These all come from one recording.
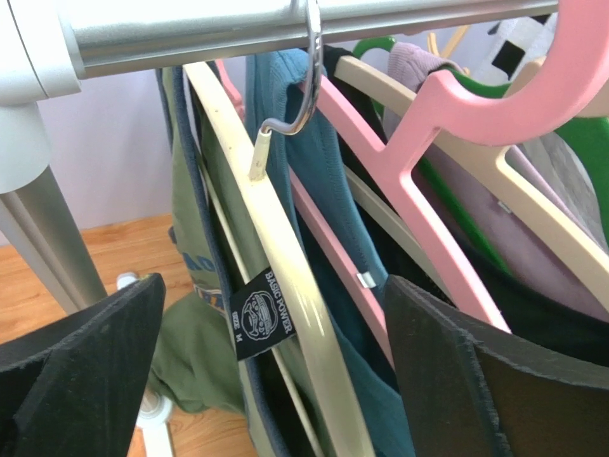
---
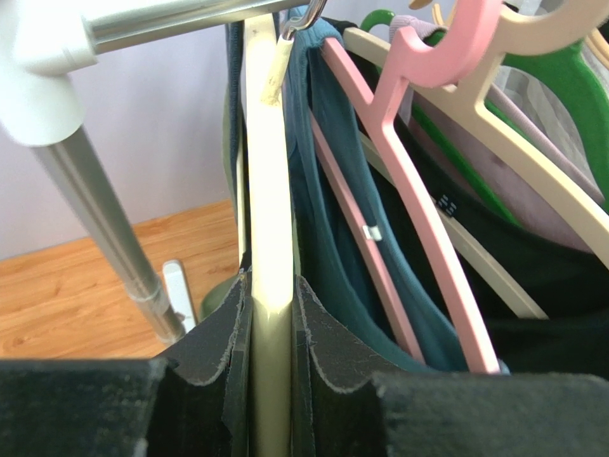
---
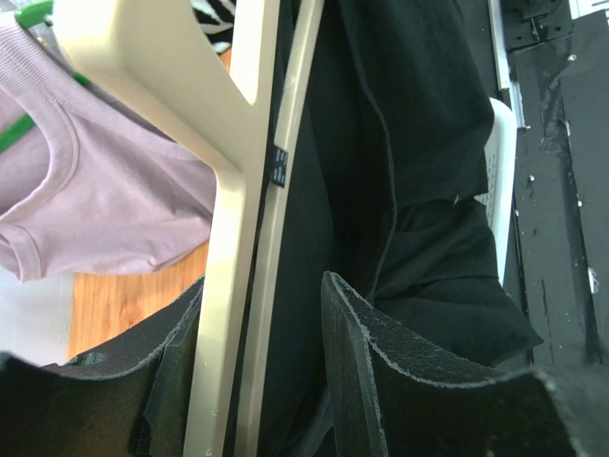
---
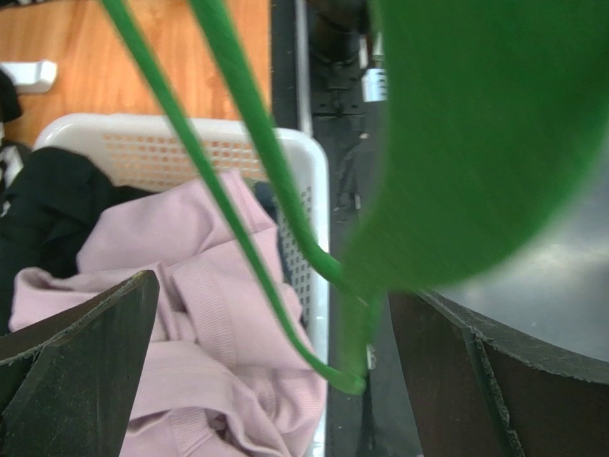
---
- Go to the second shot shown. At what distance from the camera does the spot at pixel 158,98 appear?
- about 515 mm
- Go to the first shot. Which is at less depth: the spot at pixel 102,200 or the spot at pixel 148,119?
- the spot at pixel 148,119
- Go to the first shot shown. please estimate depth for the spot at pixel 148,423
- about 497 mm
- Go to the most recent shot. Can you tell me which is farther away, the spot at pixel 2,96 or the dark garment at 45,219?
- the spot at pixel 2,96
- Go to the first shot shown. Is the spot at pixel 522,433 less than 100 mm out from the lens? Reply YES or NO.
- YES
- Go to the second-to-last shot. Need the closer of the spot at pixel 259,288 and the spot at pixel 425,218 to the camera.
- the spot at pixel 259,288
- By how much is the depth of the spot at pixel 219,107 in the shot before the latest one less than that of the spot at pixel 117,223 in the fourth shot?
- 245 mm
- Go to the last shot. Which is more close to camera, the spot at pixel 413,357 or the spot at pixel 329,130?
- the spot at pixel 413,357
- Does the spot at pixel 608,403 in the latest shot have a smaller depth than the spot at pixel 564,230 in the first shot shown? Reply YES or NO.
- YES
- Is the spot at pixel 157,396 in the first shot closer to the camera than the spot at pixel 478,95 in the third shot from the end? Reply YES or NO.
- NO
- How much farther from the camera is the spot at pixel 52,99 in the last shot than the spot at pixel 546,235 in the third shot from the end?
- 214 mm
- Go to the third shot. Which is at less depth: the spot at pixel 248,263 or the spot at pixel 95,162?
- the spot at pixel 248,263
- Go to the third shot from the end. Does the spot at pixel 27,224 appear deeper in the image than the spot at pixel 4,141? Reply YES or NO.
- YES
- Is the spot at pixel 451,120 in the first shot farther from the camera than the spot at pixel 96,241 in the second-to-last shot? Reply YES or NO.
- NO
